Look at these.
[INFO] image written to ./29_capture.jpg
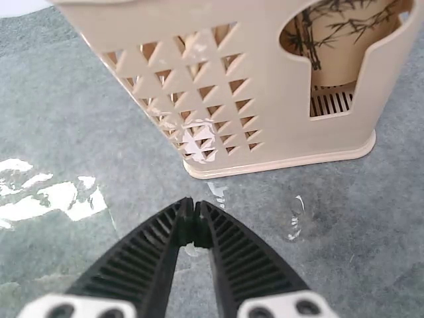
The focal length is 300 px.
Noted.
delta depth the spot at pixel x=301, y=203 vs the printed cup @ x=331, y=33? Approximately 8.1 cm.
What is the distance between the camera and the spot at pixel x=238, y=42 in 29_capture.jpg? The depth is 12.0 cm.
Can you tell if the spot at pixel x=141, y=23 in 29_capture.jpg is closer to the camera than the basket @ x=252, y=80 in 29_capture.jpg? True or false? true
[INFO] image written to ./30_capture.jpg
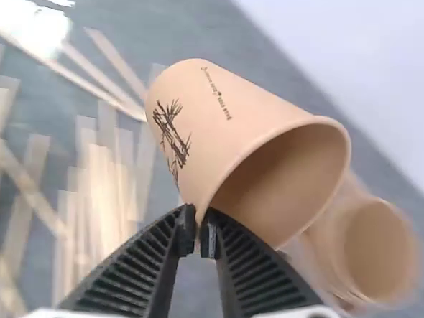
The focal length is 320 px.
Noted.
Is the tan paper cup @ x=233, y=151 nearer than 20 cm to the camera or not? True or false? true
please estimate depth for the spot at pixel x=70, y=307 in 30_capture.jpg It's roughly 7.9 cm from the lens.
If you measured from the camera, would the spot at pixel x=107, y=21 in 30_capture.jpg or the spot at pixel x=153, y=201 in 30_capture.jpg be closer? It's the spot at pixel x=153, y=201 in 30_capture.jpg.
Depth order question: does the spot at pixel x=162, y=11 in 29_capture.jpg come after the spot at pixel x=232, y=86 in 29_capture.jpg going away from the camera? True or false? false
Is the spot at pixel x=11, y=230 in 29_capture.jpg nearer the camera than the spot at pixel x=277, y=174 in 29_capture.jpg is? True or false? false
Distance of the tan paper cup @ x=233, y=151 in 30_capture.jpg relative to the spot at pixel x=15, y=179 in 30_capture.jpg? Around 28.8 cm, point to point.
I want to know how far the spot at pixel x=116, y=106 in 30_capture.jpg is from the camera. I'd estimate 38.2 cm.
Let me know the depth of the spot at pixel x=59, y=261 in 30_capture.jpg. It's 31.1 cm away.
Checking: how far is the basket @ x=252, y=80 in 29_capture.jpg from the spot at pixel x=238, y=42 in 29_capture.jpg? That's roughly 2.3 cm.
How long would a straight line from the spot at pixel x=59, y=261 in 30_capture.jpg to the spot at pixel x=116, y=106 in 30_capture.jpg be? Just about 17.6 cm.
